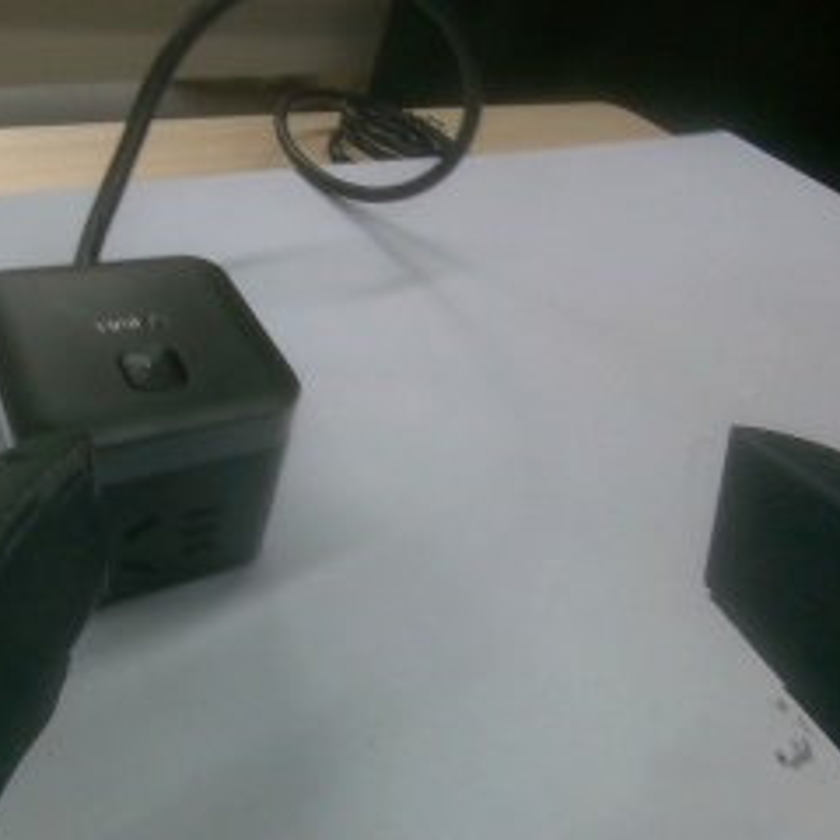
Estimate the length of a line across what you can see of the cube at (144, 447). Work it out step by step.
Actual size ≈ 7.7 cm
Endpoints: (128, 263), (158, 588)
Size in pixels = √((158 − 128)² + (588 − 263)²) = 326 px
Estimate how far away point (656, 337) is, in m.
0.328
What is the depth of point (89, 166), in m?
0.367
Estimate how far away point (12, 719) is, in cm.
7.1
